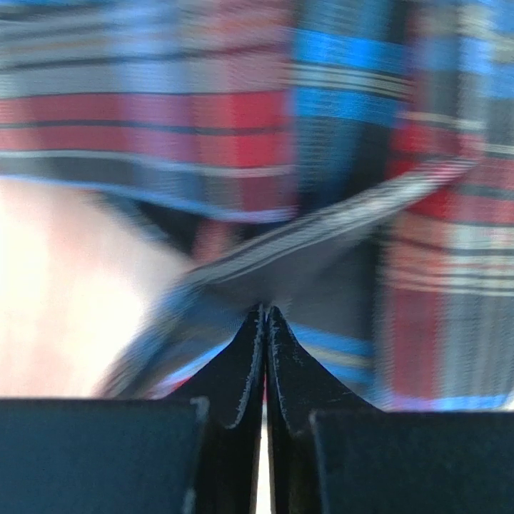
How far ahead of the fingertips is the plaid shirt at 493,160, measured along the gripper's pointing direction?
about 0.9 inches

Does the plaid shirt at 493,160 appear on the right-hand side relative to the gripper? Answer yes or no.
yes

